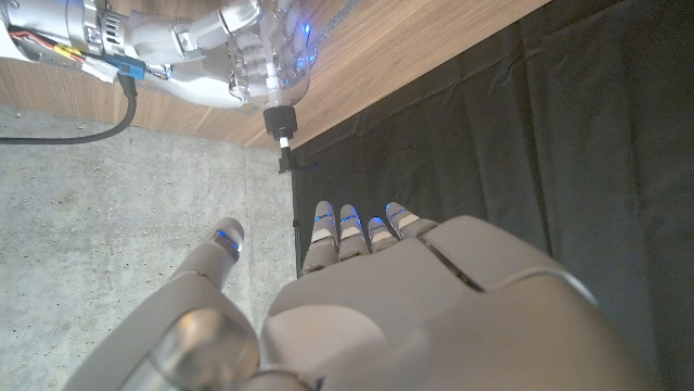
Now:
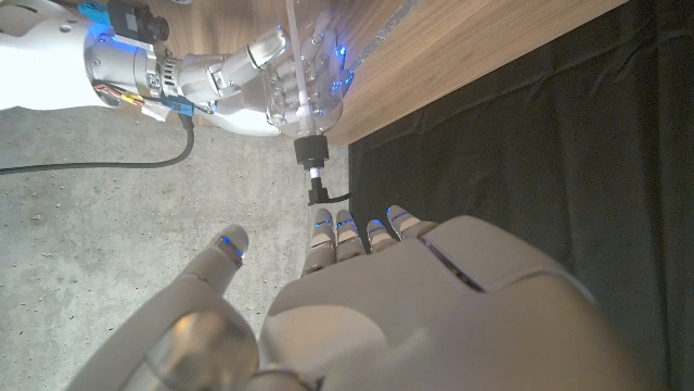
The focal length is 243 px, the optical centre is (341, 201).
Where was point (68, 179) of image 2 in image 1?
out of view
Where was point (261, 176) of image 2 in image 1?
[195, 182]
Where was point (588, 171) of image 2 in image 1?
[492, 154]
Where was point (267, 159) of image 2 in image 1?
[201, 163]
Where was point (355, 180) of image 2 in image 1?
[298, 186]
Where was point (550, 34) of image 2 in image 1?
[457, 48]
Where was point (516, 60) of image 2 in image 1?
[434, 69]
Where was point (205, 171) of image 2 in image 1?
[121, 176]
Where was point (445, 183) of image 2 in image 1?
[385, 177]
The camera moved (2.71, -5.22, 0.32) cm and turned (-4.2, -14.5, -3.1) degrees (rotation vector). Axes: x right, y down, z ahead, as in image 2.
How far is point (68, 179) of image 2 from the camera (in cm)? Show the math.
In image 1: out of view, so can't triangulate
Estimated depth ≈ 62.0 cm
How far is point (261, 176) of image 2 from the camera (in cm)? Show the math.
In image 1: (195, 182)
Lens distortion: small
With the camera's turn undone = (195, 182) rotated by (4.2, 14.5, 3.1) degrees = (270, 161)
Disparity in y = 161 − 176 = -15 px
Pixels from centre = 161 − 201 = -40 px
Depth = (focal length × move down − pixels from centre × move ahead) ÷ disparity = (243 × (-5.22) − (-40) × 0.32) ÷ (-15) = (-1268.46 − (-12.8)) ÷ (-15) = -1255.66 ÷ (-15) = 83.7 cm
